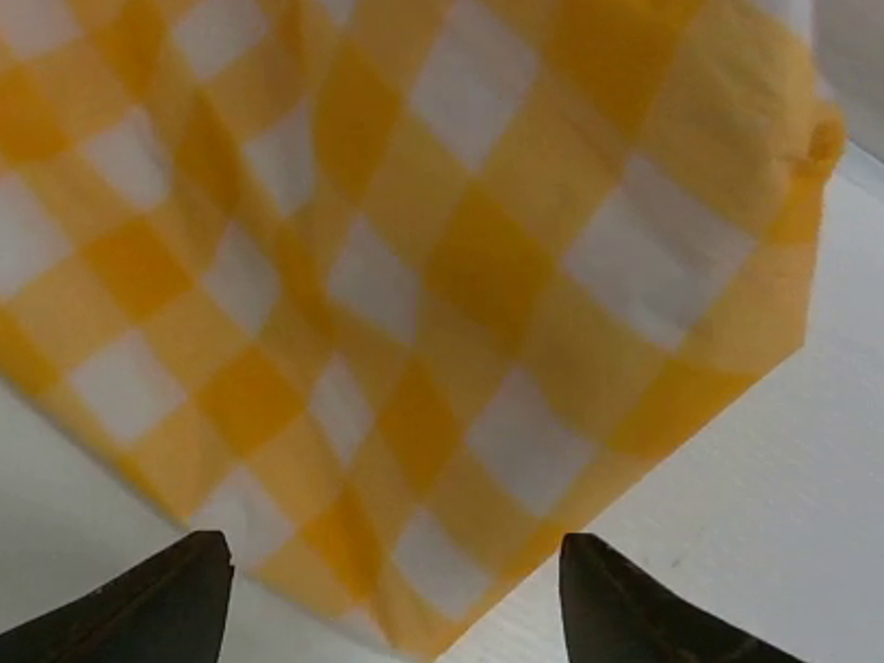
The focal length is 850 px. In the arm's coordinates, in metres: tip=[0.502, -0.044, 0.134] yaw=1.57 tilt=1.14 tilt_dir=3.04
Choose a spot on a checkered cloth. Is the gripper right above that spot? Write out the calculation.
Checkered cloth: pixel (382, 239)
Going straight down, the gripper lands at: (353, 595)
Gap right in the image ≈ -0.002 m
Gap up in the image ≈ 0.071 m
Image right, in the arm's axes = (cos(yaw), sin(yaw)) = (cos(1.57), sin(1.57)) = (0.001, 1.000)
Image up, in the arm's axes = (-sin(yaw), cos(yaw)) = (-1.000, 0.001)
Move = gap right · image right + gap up · image up = -0.002 · (0.001, 1.000) + 0.071 · (-1.000, 0.001) = (-0.071, -0.002) m
New position = tip + move = (0.502, -0.044) + (-0.071, -0.002) = (0.431, -0.046) m
Distance to move = √((-0.071)² + (-0.002)²) = 0.071 m
Lined up (within 0.02 m)? 0.071 ≥ 0.02, so no
